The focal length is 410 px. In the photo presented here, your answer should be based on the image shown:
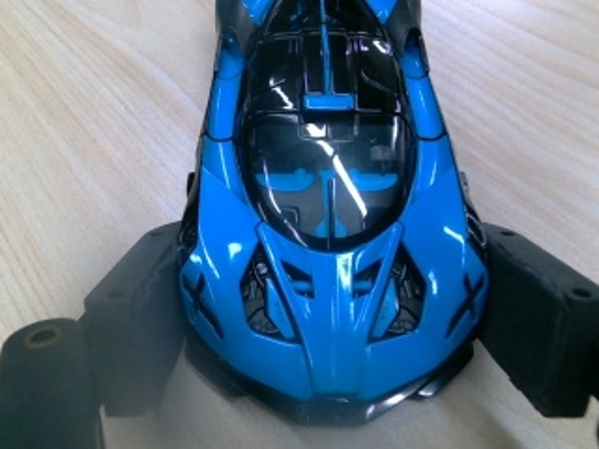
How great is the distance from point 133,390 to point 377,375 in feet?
0.15

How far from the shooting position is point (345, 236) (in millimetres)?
90

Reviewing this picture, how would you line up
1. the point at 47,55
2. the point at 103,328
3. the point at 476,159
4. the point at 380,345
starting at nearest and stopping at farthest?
the point at 103,328 < the point at 380,345 < the point at 476,159 < the point at 47,55

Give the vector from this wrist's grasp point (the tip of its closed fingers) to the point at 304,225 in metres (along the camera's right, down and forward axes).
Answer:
(-0.005, -0.006, -0.022)

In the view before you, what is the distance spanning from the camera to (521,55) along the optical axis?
0.15 meters

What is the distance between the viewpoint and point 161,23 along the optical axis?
0.16 m

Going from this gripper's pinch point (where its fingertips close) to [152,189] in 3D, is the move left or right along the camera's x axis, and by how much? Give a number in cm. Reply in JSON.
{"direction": "left", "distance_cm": 5.1}

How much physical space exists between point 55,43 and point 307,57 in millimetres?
123

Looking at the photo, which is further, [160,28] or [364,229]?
[160,28]

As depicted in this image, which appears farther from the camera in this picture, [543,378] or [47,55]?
[47,55]

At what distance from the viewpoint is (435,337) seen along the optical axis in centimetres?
8.3

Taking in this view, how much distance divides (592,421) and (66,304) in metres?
0.12

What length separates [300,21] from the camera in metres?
0.10

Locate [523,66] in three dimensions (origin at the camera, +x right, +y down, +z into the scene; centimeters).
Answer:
(8.3, -5.9, 15.2)

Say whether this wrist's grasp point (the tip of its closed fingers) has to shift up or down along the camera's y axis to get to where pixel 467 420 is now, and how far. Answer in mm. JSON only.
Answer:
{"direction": "down", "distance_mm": 37}

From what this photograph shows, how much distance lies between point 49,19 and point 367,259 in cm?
17.0

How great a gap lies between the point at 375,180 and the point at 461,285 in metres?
0.03

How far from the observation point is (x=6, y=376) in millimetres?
49

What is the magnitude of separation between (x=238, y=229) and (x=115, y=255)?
44 mm

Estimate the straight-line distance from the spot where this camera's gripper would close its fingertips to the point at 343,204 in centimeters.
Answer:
2.3

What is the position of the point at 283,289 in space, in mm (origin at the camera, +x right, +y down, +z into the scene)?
(-3, 14, 86)

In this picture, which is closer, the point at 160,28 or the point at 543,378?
the point at 543,378

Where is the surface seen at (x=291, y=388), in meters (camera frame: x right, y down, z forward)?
(-0.002, 0.032, 0.081)

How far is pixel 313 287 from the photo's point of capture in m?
0.09

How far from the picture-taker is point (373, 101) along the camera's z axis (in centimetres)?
9.6

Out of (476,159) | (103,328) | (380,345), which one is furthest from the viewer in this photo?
(476,159)

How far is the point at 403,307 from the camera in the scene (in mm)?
86
